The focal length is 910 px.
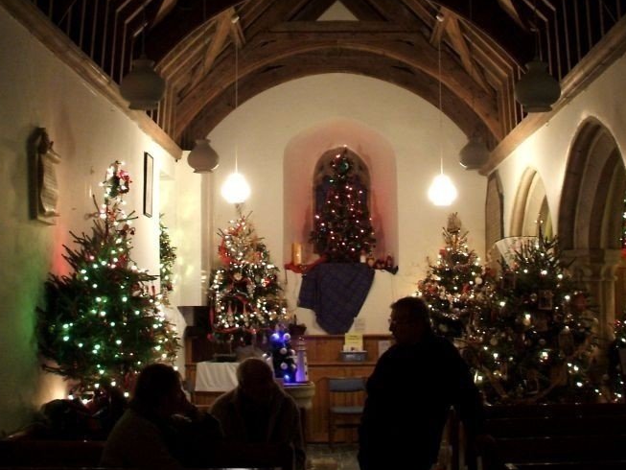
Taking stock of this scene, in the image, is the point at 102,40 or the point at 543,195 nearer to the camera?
the point at 102,40

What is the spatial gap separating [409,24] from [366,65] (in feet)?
4.02

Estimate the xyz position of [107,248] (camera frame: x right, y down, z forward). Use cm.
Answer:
(-158, 11, 709)

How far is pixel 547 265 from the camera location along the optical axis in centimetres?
734

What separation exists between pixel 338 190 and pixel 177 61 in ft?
10.9

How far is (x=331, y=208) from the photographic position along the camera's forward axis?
1306 centimetres

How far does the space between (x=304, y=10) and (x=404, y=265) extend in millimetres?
3814

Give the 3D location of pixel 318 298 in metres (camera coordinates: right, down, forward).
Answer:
(0.08, 0.88, 12.62)

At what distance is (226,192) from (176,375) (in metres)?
6.80

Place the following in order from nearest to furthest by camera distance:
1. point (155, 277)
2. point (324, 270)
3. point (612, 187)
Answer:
point (155, 277) < point (612, 187) < point (324, 270)

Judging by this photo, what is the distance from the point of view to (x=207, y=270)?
12.8m

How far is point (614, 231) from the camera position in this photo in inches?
362

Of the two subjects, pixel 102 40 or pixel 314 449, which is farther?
pixel 314 449

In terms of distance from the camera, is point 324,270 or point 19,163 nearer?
point 19,163

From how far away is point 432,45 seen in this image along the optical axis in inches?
479

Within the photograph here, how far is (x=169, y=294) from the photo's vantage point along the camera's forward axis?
11.8m

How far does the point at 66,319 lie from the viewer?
21.3ft

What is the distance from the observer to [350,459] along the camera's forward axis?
955 cm

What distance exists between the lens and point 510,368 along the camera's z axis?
24.0 feet

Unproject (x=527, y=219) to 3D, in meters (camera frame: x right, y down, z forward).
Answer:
(2.69, -0.20, 11.34)

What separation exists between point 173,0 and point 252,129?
13.7ft

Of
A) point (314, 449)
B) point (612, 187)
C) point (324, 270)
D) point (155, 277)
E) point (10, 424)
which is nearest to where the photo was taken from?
point (10, 424)

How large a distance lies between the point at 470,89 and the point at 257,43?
2.93m
